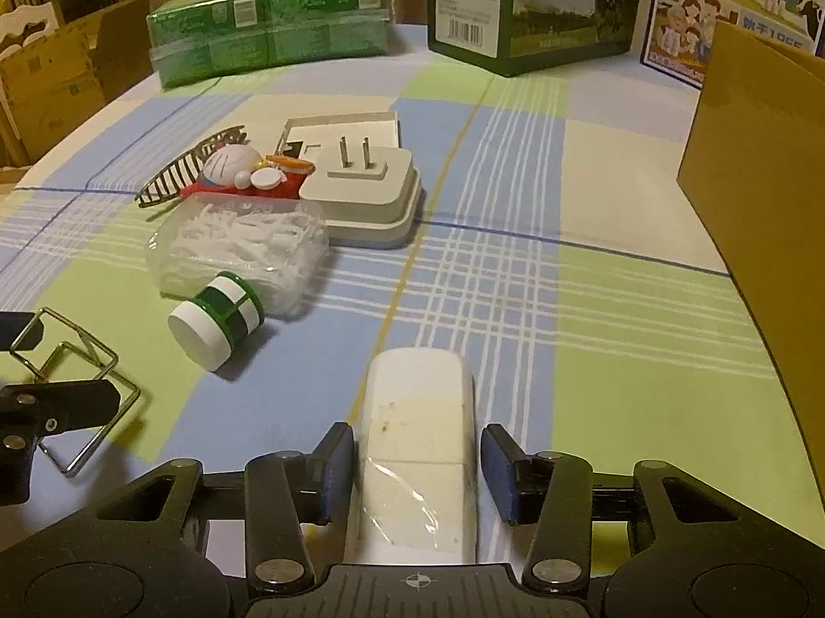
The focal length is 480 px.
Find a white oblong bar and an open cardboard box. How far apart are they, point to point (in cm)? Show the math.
White oblong bar: pixel (418, 409), depth ≈ 14.7 cm
Open cardboard box: pixel (817, 263), depth ≈ 15.5 cm
Gap across the image ≈ 18.6 cm
Depth gap = 15.5 − 14.7 = 0.8 cm
Straight-line distance = √(gap across the image² + depth gap²) = √(18.6² + 0.8²) = 18.6 cm
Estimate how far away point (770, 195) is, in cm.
18.8
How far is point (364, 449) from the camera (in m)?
0.137
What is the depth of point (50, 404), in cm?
12.0
